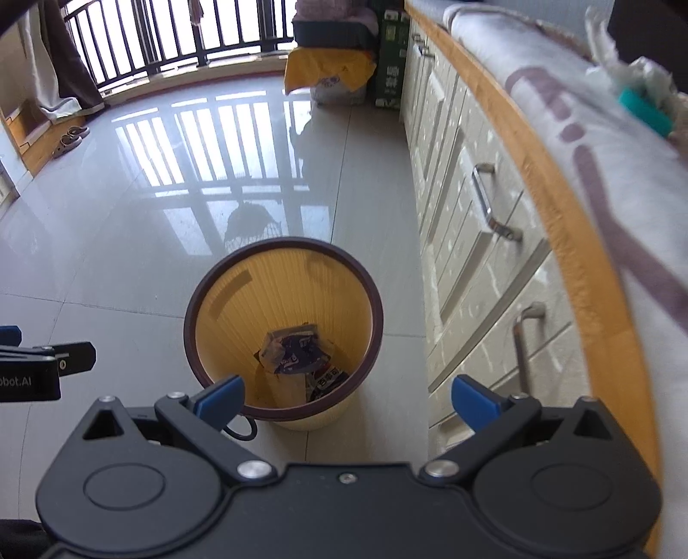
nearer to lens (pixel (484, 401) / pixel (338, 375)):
pixel (484, 401)
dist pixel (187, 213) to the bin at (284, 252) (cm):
58.9
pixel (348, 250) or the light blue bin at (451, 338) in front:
not in the image
